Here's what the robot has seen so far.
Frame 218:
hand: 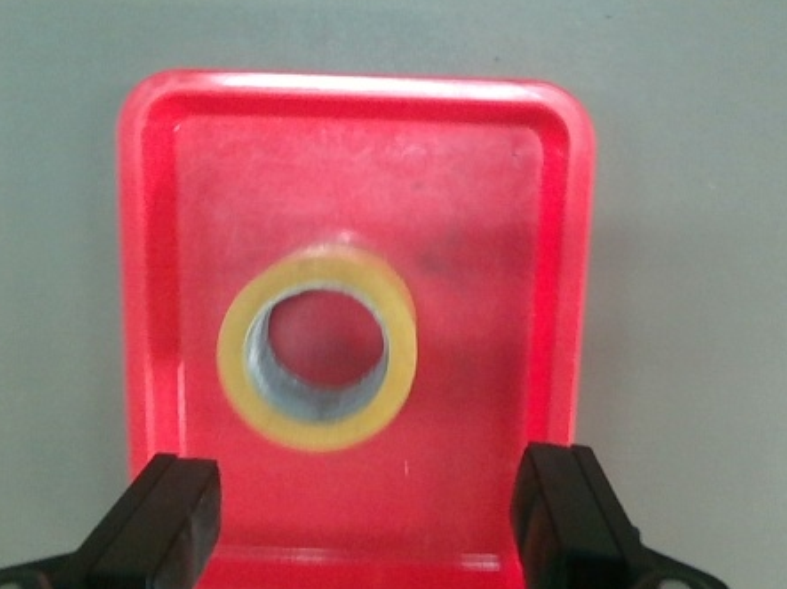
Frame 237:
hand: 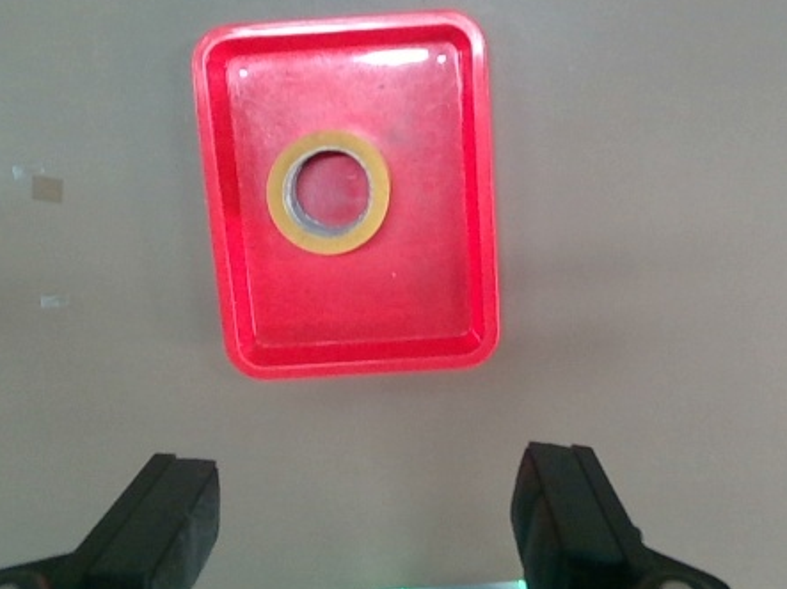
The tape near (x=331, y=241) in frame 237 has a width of 110 millimeters.
